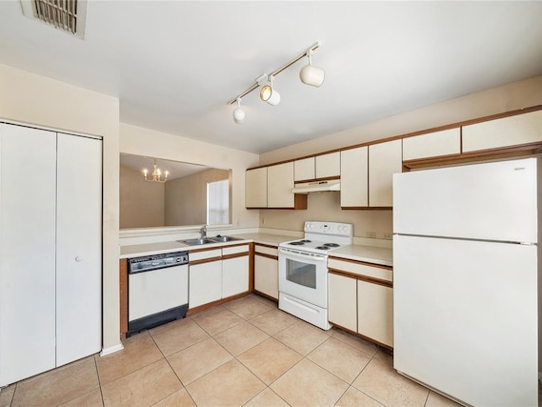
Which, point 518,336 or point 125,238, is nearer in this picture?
point 518,336

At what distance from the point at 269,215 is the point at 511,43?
3407mm

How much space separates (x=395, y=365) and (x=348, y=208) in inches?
59.0

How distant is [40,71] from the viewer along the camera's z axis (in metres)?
1.80

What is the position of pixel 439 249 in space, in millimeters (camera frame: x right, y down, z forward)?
(1226, 331, 1552)

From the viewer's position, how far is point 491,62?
1.54 metres

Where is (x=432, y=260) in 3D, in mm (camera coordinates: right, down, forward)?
(1197, 420, 1579)

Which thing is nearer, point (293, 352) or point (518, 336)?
point (518, 336)

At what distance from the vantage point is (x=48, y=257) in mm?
1891

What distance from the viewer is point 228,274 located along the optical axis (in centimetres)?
310

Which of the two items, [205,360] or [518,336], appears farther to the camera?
[205,360]

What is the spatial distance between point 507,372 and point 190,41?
2.86 metres

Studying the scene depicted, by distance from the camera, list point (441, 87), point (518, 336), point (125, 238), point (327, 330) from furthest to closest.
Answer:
point (125, 238) → point (327, 330) → point (441, 87) → point (518, 336)

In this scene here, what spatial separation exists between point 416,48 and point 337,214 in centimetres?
202

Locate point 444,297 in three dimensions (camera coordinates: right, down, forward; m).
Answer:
(1.24, 0.67, 1.53)

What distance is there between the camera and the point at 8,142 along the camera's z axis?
5.77 ft

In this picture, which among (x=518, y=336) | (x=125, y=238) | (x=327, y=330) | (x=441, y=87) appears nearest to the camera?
(x=518, y=336)

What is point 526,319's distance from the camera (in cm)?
126

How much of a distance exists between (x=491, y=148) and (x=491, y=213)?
25.0 inches

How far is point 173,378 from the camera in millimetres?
1806

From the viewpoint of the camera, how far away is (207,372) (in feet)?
6.13

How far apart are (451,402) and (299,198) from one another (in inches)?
98.6

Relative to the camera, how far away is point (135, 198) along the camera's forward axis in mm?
5945
